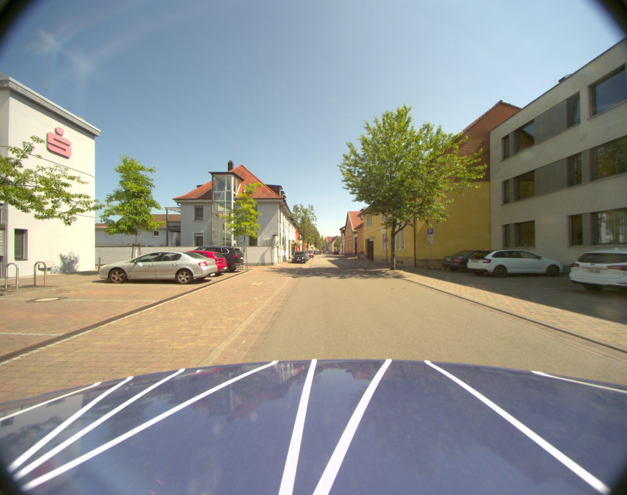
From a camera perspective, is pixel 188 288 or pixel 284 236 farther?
pixel 284 236

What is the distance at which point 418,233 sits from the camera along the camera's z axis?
17.7 meters

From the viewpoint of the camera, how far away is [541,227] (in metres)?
13.7

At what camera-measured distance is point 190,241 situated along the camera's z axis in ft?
81.1

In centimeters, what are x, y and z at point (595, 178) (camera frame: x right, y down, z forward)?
(1431, -366, 1123)

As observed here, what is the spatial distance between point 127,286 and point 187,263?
2.69 m

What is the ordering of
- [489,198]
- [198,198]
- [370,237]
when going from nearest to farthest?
[489,198] → [198,198] → [370,237]

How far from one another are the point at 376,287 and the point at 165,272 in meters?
9.06

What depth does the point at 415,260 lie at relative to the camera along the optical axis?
58.8ft

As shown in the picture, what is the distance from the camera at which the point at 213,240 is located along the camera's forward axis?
2352 centimetres

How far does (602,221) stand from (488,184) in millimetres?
7521

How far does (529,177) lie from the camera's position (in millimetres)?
17302

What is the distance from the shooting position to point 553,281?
1020 cm

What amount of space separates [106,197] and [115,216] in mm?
1082

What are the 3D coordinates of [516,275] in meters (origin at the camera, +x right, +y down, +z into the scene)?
(11.62, 1.48, 12.67)

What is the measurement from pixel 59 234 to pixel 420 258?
2371 cm

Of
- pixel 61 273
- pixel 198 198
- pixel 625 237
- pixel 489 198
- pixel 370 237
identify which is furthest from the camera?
pixel 370 237

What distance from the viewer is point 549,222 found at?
43.2 ft

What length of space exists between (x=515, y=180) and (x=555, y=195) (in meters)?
3.14

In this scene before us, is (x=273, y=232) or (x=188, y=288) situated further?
(x=273, y=232)

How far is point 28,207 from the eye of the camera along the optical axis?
7.80m

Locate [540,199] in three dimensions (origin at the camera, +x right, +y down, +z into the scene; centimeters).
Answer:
(1405, -317, 1370)

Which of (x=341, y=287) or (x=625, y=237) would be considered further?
(x=625, y=237)
